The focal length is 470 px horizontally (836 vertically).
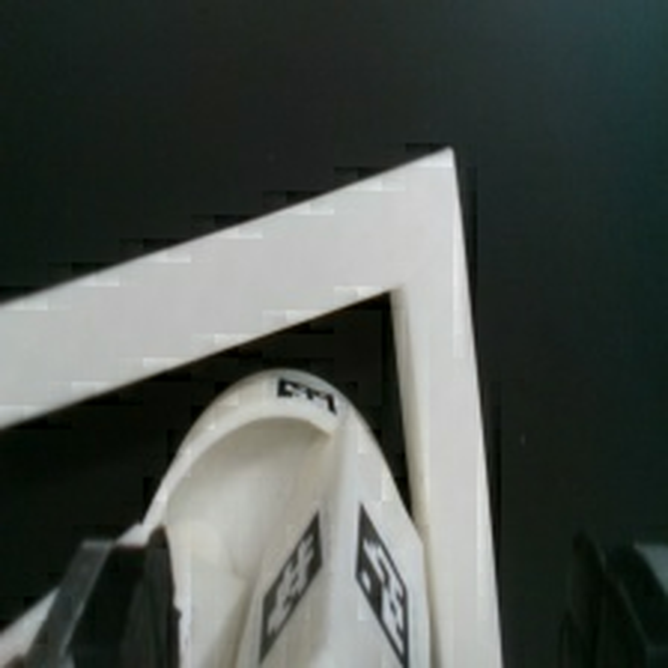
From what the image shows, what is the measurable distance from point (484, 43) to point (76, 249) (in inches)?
6.00

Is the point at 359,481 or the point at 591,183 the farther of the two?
the point at 591,183

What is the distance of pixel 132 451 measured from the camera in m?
0.172

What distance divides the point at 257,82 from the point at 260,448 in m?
0.073

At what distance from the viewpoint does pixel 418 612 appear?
0.434ft

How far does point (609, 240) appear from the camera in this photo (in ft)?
0.599

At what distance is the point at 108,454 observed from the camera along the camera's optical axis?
0.564 ft

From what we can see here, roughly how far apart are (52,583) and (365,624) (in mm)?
132

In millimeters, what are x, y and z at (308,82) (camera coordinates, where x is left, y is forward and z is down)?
(11, 169, -50)

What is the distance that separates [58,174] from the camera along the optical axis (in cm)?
16.4

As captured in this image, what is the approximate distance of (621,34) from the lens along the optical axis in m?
0.178

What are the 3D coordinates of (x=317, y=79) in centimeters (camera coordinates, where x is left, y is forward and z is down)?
(0.8, 17.0, -5.1)

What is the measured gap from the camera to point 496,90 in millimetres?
175

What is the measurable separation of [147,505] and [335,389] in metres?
0.073

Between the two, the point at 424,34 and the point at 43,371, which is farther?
the point at 424,34

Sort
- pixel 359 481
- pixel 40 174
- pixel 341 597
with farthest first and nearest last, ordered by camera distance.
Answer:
pixel 40 174
pixel 359 481
pixel 341 597

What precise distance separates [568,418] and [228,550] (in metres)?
0.133

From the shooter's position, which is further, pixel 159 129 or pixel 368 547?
pixel 159 129

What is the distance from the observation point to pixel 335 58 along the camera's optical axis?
0.556 feet

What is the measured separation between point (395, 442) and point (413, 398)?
0.030 metres

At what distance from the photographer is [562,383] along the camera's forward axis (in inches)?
7.26

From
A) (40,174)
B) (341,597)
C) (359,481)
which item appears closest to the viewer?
(341,597)

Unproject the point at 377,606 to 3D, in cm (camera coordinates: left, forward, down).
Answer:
(-0.9, 11.1, 3.7)
